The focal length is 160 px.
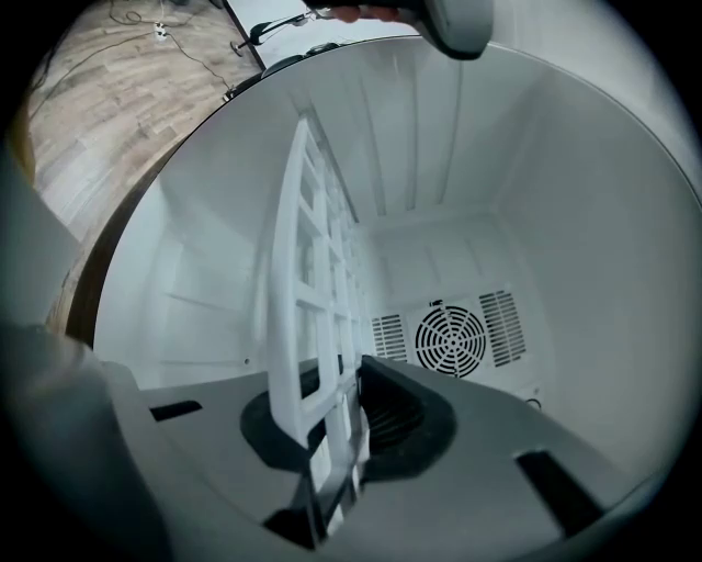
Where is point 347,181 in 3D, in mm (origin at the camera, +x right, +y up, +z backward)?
(-6, 101, -157)

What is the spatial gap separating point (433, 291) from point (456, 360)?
0.082m

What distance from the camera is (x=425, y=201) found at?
19.1 centimetres

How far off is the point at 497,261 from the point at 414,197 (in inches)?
5.46

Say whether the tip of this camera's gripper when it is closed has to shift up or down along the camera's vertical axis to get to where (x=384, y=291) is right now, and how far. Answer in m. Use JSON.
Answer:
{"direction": "up", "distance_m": 0.037}

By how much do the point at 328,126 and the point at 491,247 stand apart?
23.6 centimetres

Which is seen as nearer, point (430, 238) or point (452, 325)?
point (452, 325)

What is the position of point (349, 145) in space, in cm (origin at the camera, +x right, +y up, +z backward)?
(-0.3, 11.6, -12.1)

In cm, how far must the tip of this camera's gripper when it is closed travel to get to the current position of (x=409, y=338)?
9.7

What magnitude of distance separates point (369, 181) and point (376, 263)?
101mm

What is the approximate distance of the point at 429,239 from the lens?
20.8 centimetres

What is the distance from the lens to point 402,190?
0.174 m

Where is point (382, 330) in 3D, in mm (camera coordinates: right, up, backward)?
(34, -61, -186)

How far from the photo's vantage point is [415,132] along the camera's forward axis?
0.112 metres

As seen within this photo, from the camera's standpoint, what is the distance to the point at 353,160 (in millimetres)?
136

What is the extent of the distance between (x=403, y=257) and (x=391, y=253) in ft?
0.056

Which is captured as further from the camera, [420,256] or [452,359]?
[420,256]

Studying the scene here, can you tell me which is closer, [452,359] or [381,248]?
[452,359]

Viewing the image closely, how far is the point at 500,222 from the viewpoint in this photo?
0.184m

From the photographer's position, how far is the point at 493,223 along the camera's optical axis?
19.1 centimetres

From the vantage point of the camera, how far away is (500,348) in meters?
0.145

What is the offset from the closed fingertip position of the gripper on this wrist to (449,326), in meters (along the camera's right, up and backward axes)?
(0.112, 0.001, -0.056)

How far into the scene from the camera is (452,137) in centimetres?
11.3
